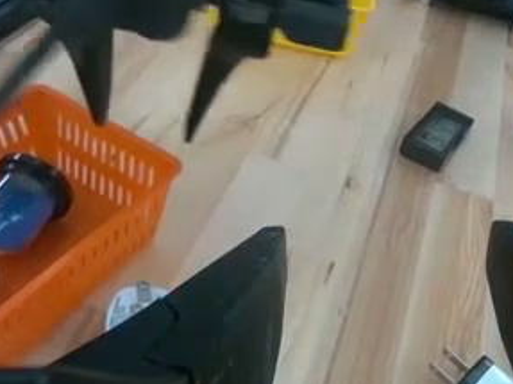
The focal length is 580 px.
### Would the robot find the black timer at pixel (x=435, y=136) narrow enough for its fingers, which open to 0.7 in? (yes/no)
No.

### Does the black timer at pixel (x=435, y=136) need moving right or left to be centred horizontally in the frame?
left

